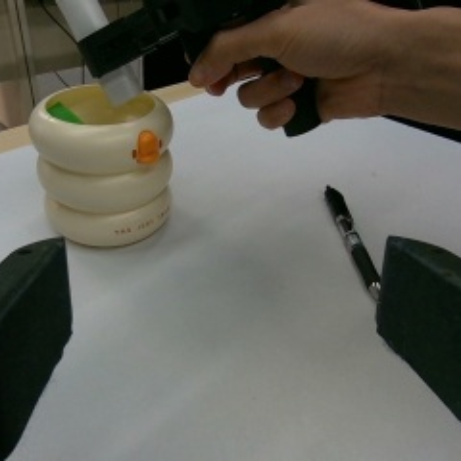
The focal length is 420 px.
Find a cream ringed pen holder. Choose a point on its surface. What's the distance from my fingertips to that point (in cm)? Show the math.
Where the fingertips would meet: at (227, 258), depth: about 11.4 cm
Cream ringed pen holder: at (100, 141), depth: about 26.5 cm
Ahead = object depth - fingertip depth = 26.5 - 11.4 = 15.1 cm
Right of the fingertips: about -6.8 cm
Down from the fingertips: about -6.4 cm
Total distance = sqrt(ahead^2 + right^2 + down^2) = sqrt(15.1^2 + (-6.8)^2 + (-6.4)^2) = 17.8 cm
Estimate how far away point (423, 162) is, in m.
0.479
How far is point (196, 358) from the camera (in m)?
0.250
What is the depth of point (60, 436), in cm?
20.8
